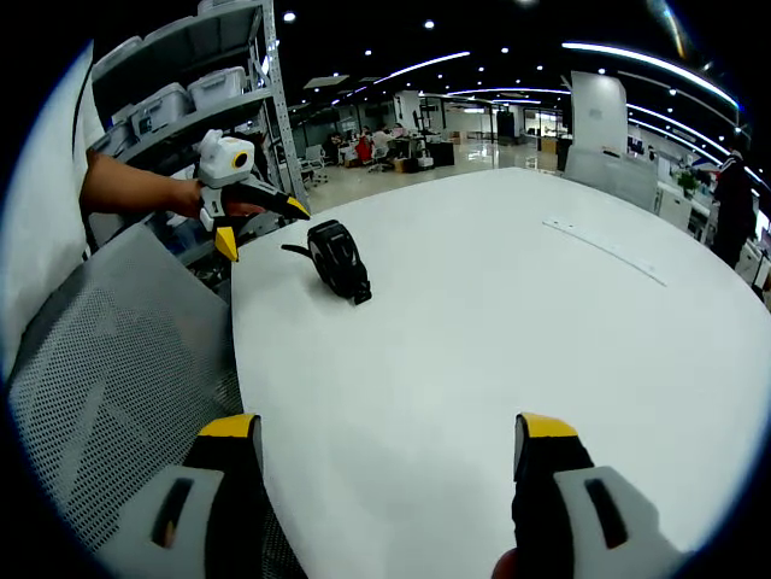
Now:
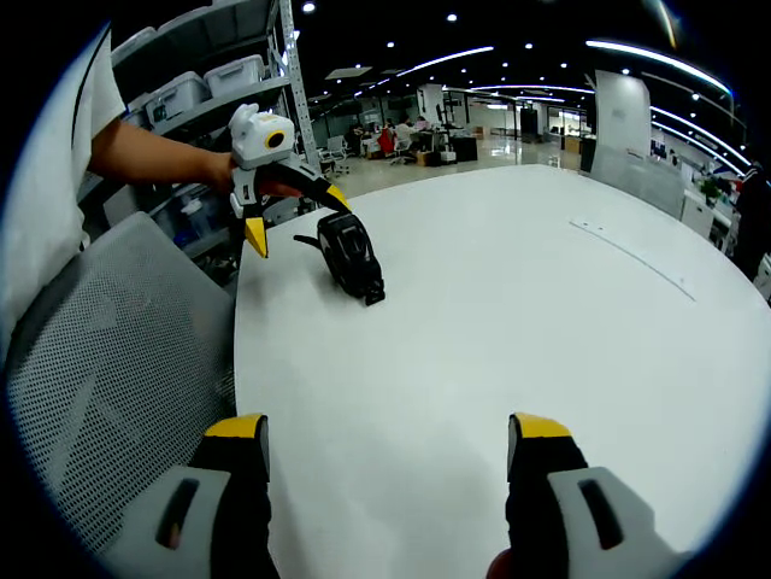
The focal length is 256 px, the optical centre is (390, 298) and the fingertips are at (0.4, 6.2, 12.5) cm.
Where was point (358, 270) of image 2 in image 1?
[346, 274]
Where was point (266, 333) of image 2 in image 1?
[263, 337]
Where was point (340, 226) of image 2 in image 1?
[329, 234]
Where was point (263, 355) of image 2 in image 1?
[260, 357]
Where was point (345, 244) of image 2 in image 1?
[334, 250]
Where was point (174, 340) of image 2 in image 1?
[175, 344]
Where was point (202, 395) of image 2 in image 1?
[206, 395]
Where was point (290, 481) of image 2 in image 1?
[288, 480]
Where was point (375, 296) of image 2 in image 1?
[362, 296]
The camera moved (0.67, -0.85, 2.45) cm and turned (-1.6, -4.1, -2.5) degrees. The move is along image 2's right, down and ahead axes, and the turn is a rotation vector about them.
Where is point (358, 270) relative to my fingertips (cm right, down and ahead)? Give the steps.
Match in image 1: (346, 274)
Lens distortion: small
Without the rotation = (346, 274) rotated by (1.6, 4.1, 2.5) degrees = (366, 266)
Parallax in x = 366 - 358 = 8 px, too small to triangulate
Depth by eye ≈ 26.3 cm
Right of the camera = (x - centre x) * depth / focal length = (358 - 390) * 26.3 / 256 = -3.3 cm
Down from the camera = (y - centre y) * depth / focal length = (270 - 298) * 26.3 / 256 = -2.9 cm
Offset = (right, down, depth) - fingertips = (-3.3, -2.9, 26.3) - (0.4, 6.2, 12.5) = (-3.7, -9.1, 13.8) cm
If I closed now, would that point be between the fingertips? no
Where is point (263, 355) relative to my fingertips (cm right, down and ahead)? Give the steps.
Match in image 1: (260, 357)
Lens distortion: significant, but it mostly cancels in the depth
Without the rotation = (260, 357) rotated by (1.6, 4.1, 2.5) degrees = (281, 343)
Parallax in x = 281 - 263 = 18 px
Pixels from centre = 281 - 390 = -109 px
Depth = (focal length * move right - pixels from centre * move ahead) / parallax = (256 * 0.67 - (-109) * 2.45) / 18 = (171.52 - (-267.05)) / 18 = 438.57 / 18 = 24.4 cm
Right of the camera ≈ -13.6 cm
Down from the camera ≈ 6.0 cm
Offset = (right, down, depth) - fingertips = (-13.6, 6.0, 24.4) - (0.4, 6.2, 12.5) = (-14.0, -0.2, 11.9) cm
If I closed now, would that point be between the fingertips? no
